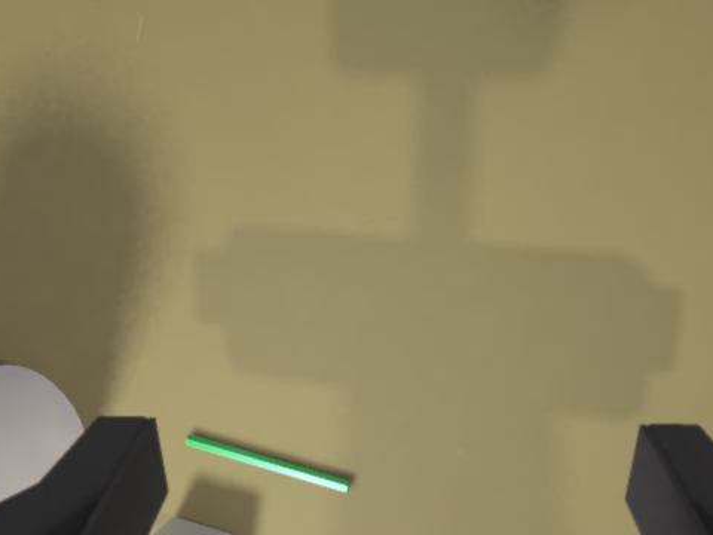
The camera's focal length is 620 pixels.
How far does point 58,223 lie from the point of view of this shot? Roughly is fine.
26 centimetres.

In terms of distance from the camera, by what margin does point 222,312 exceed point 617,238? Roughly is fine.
5 centimetres.

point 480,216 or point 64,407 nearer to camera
Point 480,216.

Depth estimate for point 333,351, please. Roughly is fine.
23 centimetres.

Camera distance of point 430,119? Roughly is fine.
20 centimetres.

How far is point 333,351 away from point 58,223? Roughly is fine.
12 centimetres.

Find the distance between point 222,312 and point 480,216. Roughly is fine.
10 centimetres.

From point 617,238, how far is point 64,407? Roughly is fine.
22 centimetres.

